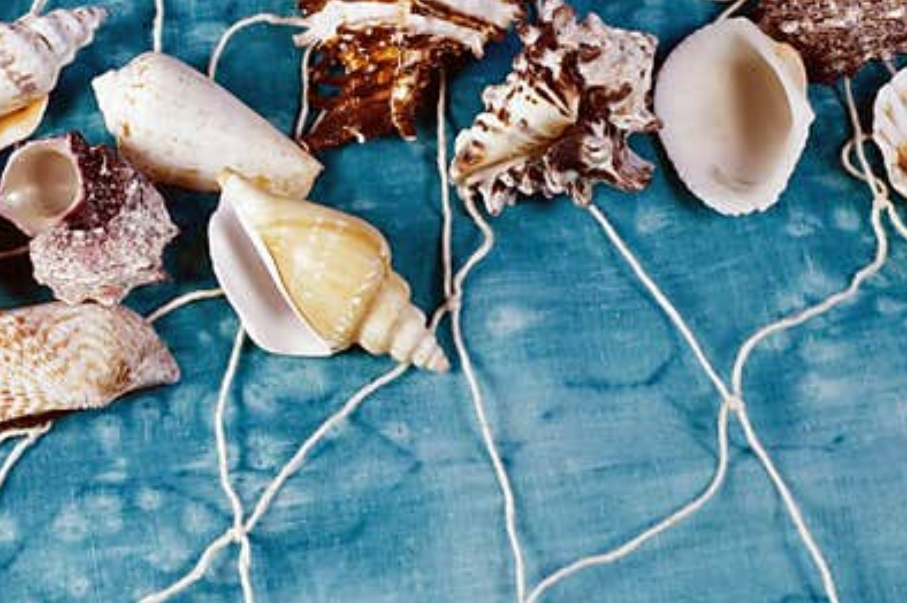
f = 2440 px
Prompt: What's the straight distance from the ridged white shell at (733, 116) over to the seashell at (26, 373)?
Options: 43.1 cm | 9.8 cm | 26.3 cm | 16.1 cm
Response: 16.1 cm

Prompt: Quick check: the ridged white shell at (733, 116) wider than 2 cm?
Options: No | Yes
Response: Yes

